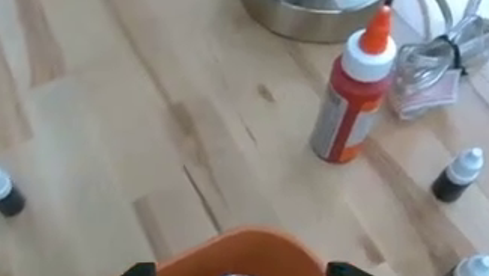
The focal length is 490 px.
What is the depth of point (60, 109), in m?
0.373
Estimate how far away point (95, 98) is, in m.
0.378
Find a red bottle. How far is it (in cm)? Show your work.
Pixel: (360, 80)
Edge pixels: (331, 76), (384, 92)
Size in pixels = √((384 - 331)² + (92 - 76)²) = 55 px
True size ≈ 3.2 cm
Distance = focal length × true size / size in pixels = 490 × 3.2 / 55 = 28.5 cm
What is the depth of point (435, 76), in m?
0.340
